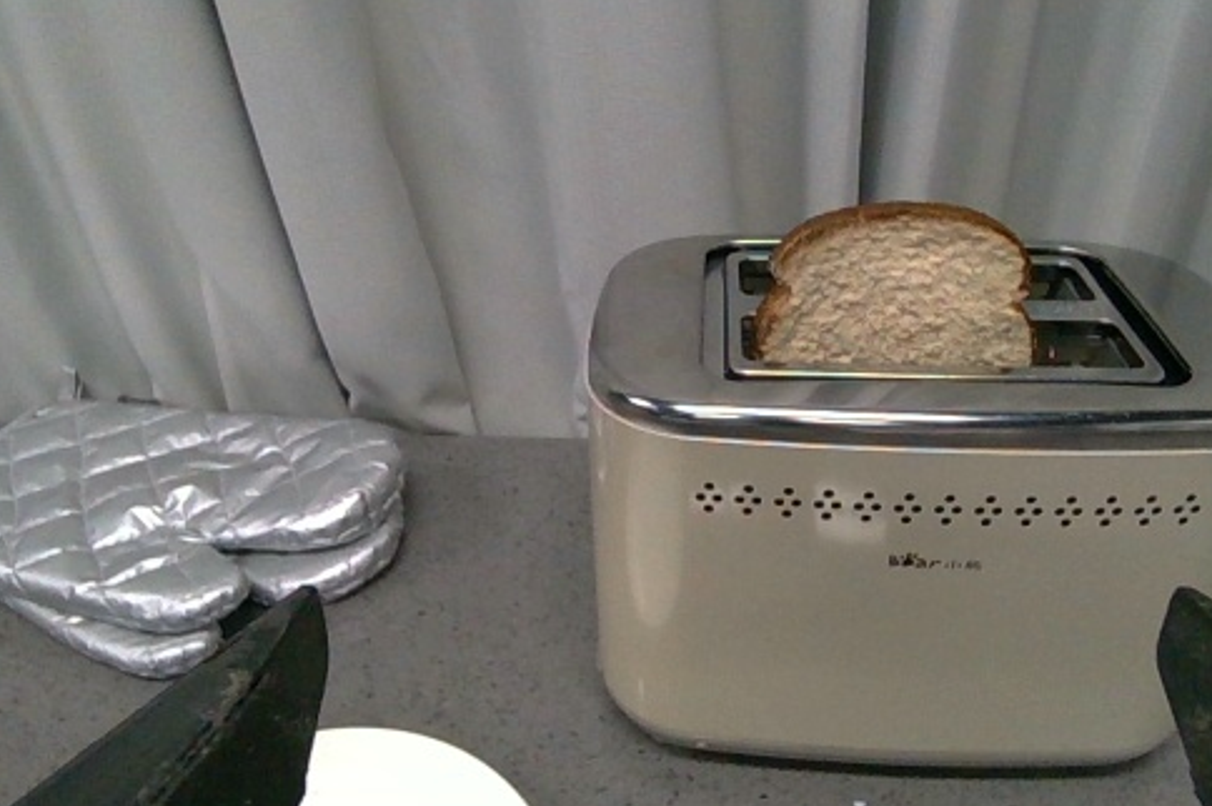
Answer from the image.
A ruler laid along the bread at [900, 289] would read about 9 cm.
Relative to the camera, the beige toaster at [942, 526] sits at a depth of 34 cm.
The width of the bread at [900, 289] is 6 cm.
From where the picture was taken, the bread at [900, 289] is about 34 cm away.
